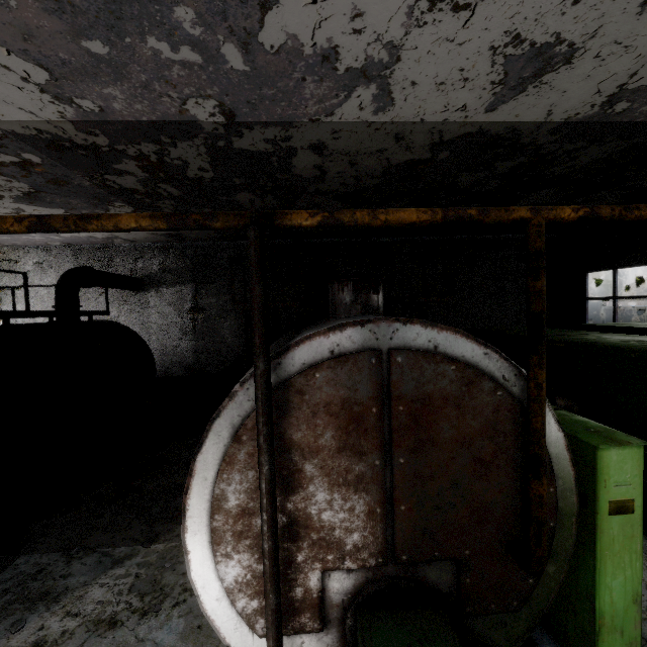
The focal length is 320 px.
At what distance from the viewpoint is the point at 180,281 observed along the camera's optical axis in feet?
45.9

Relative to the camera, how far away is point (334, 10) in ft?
11.0

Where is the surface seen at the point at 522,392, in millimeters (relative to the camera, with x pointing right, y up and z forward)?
(1813, -632, 2953)

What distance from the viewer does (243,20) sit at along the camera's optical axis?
3.42 metres

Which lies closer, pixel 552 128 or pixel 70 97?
pixel 70 97

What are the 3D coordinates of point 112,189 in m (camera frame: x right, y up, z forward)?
(-5.11, 3.25, 7.84)

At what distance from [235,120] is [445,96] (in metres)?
3.25

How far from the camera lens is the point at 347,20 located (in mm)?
3463

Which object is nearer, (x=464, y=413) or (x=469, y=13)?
(x=464, y=413)

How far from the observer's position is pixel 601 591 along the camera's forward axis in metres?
3.11

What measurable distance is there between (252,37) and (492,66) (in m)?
3.06

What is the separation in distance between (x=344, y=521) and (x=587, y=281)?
16.2 metres

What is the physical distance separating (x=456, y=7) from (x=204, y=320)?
42.6ft

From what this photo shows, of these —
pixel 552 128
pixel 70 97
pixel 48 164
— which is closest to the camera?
pixel 70 97

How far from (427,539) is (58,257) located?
55.1 feet

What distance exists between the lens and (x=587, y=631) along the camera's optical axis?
3234mm

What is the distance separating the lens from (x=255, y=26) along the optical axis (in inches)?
138

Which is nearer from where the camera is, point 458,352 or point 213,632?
point 458,352

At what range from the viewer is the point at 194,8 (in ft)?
10.7

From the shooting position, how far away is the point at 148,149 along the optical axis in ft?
19.7

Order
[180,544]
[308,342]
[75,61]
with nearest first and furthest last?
[308,342] → [75,61] → [180,544]

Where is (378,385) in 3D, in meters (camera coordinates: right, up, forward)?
(0.48, -0.54, 2.82)

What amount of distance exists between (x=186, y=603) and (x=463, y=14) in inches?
307
